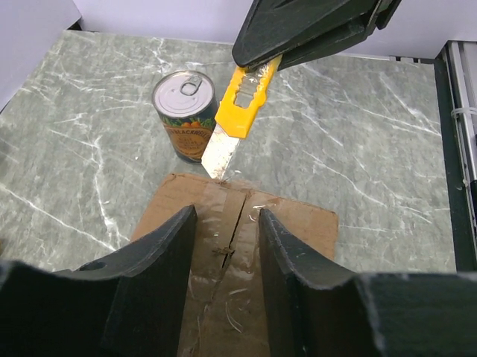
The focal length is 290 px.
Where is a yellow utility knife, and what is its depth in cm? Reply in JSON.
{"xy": [246, 93], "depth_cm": 16.9}
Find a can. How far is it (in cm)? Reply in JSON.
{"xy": [184, 102], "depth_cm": 33.8}
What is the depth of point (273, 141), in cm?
43.1
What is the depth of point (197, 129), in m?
0.349
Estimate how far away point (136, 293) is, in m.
0.065
